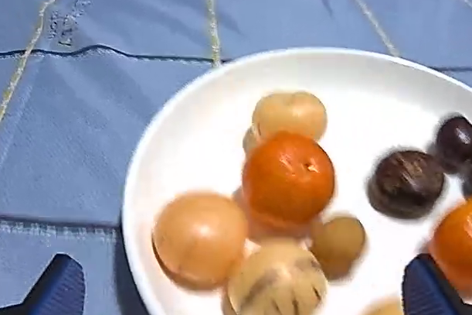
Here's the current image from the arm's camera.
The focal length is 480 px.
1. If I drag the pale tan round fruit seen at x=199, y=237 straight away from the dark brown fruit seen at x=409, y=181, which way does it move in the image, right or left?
Left
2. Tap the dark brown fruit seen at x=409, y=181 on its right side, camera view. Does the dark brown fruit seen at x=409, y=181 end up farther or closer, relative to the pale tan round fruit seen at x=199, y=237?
Closer
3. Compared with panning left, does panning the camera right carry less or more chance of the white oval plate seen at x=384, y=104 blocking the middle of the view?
More
